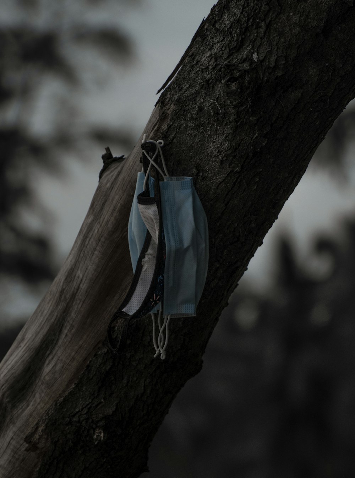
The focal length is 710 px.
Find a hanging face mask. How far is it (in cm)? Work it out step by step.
Pixel: (163, 249)
Opposite edges: (157, 354), (163, 142)
Size in pixels = √((163 - 157)² + (354 - 142)²) = 212 px
Real size ≈ 26.5 cm
Distance = focal length · real size / size in pixels = 710 · 26.5 / 212 = 88.8 cm
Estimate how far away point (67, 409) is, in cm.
95.4
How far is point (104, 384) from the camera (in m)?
0.945
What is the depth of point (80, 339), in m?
0.971
